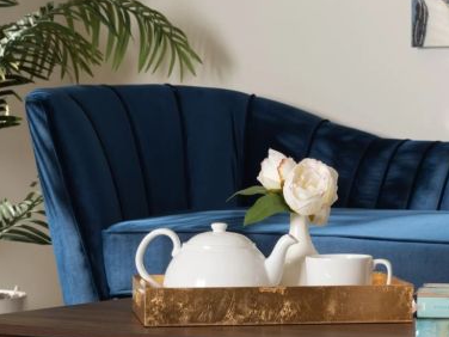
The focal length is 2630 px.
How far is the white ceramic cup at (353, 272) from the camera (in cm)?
412.3
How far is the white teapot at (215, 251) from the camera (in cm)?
410.5
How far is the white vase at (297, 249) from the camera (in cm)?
418.1
